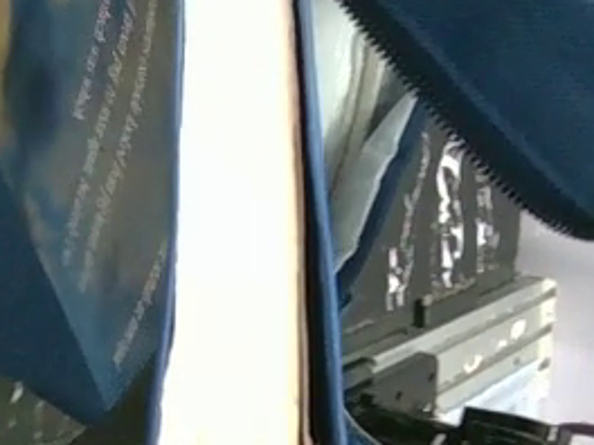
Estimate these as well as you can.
Quick sanity check: the spot at (439, 405) more than 40 centimetres out from the camera? Format: JSON
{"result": true}

Is the spot at (505, 349) set back farther from the camera than the spot at (516, 169)? Format: JSON
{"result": true}

What distance is the spot at (253, 284) from the camera at? Answer in centimetres. Format: JSON
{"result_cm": 7.5}

Which one is farther, camera-wise: the spot at (257, 315) or the spot at (543, 30)? Format: JSON
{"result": "spot at (543, 30)"}

The spot at (590, 95) and the spot at (543, 30): distance? Answer in centimetres. Format: JSON
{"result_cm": 1.4}

please estimate depth for the spot at (590, 95)
Answer in centimetres. Format: JSON
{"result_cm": 16.4}

Please estimate how far the spot at (439, 405) lies from the spot at (505, 349). Answer in centimetres. Format: JSON
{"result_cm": 10.1}

